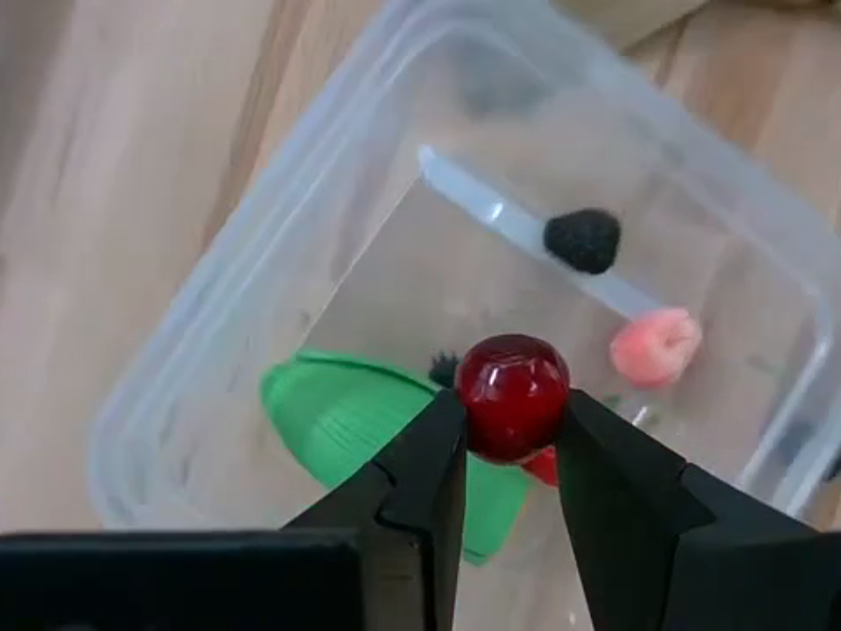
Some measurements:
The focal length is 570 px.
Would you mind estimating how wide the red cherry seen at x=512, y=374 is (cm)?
Roughly 1.8 centimeters.

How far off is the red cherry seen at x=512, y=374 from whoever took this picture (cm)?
Roughly 9.6 centimeters.

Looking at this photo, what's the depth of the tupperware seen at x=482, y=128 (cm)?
Roughly 20.9 centimeters.

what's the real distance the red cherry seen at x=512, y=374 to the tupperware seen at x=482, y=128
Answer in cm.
Roughly 13.8 centimeters.

